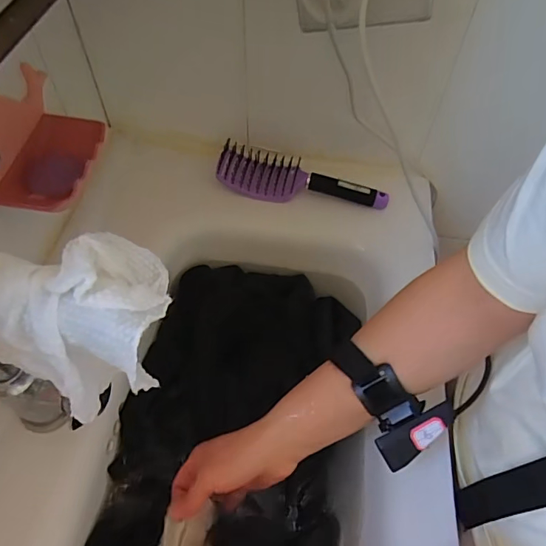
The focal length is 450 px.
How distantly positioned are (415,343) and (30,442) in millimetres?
380

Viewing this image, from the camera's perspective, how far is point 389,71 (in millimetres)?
525

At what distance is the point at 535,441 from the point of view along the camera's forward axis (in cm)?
35.2

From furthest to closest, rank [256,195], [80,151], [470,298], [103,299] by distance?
[256,195] > [80,151] > [470,298] > [103,299]

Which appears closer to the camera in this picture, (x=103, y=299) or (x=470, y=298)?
(x=103, y=299)

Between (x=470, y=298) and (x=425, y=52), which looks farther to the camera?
(x=425, y=52)

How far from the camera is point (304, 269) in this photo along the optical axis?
0.62 metres

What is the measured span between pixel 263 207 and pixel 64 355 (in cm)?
42.2

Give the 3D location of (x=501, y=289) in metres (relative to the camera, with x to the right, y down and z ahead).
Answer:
(0.166, 0.012, 0.321)

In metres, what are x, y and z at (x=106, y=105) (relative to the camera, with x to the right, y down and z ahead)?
(-0.235, -0.238, 0.653)

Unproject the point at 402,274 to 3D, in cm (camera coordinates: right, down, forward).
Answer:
(17.1, 0.2, 58.7)

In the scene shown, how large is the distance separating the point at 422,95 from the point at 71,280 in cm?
50.4

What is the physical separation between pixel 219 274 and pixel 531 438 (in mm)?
402

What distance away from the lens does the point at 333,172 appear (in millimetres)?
670

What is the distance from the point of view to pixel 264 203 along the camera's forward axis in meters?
0.63

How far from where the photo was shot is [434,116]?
603 mm

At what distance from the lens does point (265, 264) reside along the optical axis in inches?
24.85

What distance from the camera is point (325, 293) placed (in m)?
0.60

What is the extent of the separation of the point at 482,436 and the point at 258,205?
396 millimetres

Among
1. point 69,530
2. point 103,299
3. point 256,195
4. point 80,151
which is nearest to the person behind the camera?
point 103,299

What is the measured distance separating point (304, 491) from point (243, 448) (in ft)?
0.47

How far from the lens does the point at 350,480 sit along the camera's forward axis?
472 millimetres

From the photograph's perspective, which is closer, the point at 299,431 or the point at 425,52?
the point at 299,431
